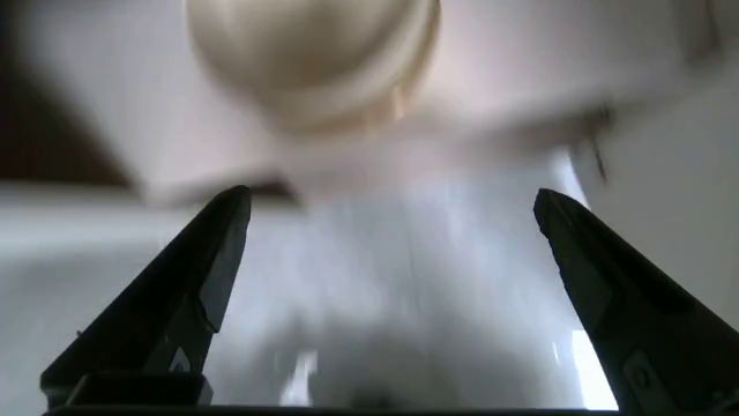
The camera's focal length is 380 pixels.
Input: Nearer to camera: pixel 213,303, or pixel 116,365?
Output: Pixel 116,365
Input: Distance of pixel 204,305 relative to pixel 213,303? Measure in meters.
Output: 0.005 m
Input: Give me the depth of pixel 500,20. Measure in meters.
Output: 0.233 m
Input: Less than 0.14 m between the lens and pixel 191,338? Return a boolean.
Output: True
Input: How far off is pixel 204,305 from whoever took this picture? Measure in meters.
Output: 0.091 m
